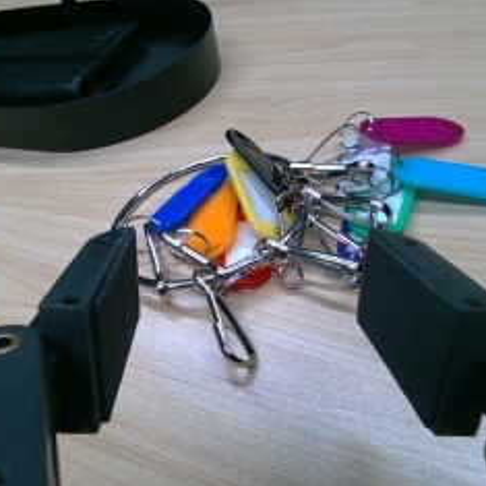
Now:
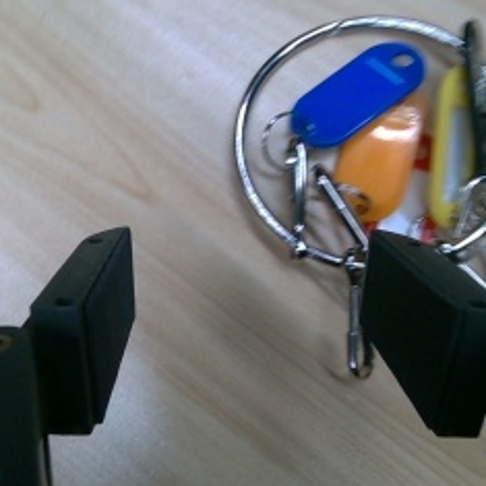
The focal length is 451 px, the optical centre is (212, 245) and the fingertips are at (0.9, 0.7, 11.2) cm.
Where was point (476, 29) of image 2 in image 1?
[233, 132]
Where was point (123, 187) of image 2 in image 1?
[30, 305]
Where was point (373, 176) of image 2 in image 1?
[208, 229]
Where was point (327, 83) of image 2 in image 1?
[169, 200]
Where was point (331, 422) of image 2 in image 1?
[238, 424]
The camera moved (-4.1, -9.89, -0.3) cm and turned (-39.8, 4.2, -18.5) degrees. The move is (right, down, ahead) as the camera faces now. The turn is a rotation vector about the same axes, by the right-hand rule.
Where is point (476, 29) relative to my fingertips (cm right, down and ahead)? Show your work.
Match in image 1: (233, 132)
Lens distortion: small
Corrected for the turn = (233, 132) rotated by (39.8, -4.2, 18.5) degrees = (331, -341)
Shift in y = -341 - 29 = -370 px
Pixels from centre = -341 - 245 = -586 px
Depth = (focal length * move down - pixels from centre * move ahead) / shift = (451 * (-9.89) - (-586) * (-0.3)) / (-370) = (-4460.39 - 175.8) / (-370) = -4636.19 / (-370) = 12.5 cm
Right of the camera = (x - centre x) * depth / focal length = (476 - 212) * 12.5 / 451 = 7.3 cm
Down from the camera = (y - centre y) * depth / focal length = (29 - 245) * 12.5 / 451 = -6.0 cm
From the fingertips = (right, down, depth) - fingertips = (7.3, -6.0, 12.5) - (0.9, 0.7, 11.2) = (6.4, -6.7, 1.3) cm
Would closing now pinch that exact spot? no
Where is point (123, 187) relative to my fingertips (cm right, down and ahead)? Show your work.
Match in image 1: (30, 305)
Lens distortion: small
Corrected for the turn = (30, 305) rotated by (39.8, -4.2, 18.5) degrees = (-10, -132)
Shift in y = -132 - 187 = -319 px
Pixels from centre = -132 - 245 = -377 px
Depth = (focal length * move down - pixels from centre * move ahead) / shift = (451 * (-9.89) - (-377) * (-0.3)) / (-319) = (-4460.39 - 113.1) / (-319) = -4573.49 / (-319) = 14.3 cm
Right of the camera = (x - centre x) * depth / focal length = (123 - 212) * 14.3 / 451 = -2.8 cm
Down from the camera = (y - centre y) * depth / focal length = (187 - 245) * 14.3 / 451 = -1.8 cm
From the fingertips = (right, down, depth) - fingertips = (-2.8, -1.8, 14.3) - (0.9, 0.7, 11.2) = (-3.7, -2.5, 3.1) cm
Would closing now pinch that exact spot? no
